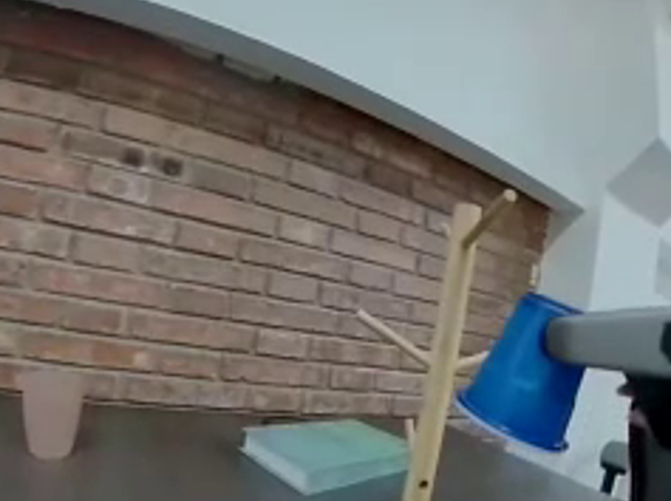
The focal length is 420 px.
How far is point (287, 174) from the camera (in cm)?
83.9
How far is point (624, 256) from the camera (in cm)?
119.8
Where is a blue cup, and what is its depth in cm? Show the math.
Position in the image: (522, 394)
Endpoints: (507, 435), (552, 300)
Apparent span = √((552 − 507)² + (435 − 300)²) = 142 px
True span ≈ 7.4 cm
Distance = focal length × true span / apparent span = 420 × 7.4 / 142 = 21.9 cm
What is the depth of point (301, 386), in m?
0.900
